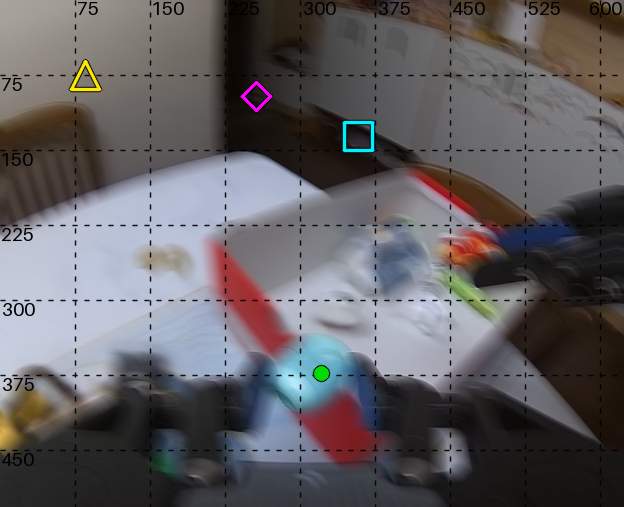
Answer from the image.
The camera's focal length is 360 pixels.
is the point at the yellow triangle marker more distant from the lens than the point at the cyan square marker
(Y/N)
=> N
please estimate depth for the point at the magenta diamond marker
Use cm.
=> 294.7
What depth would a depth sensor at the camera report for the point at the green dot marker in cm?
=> 13.3
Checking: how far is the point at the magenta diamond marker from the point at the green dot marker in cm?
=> 319.6
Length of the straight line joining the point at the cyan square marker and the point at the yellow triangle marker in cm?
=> 194.4
